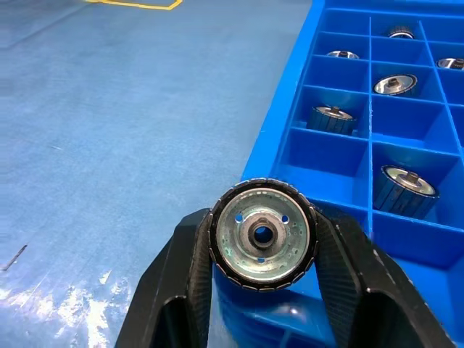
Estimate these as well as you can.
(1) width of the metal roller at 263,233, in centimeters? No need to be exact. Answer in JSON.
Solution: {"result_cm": 3}
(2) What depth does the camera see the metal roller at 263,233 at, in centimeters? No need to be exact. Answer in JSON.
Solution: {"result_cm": 9}
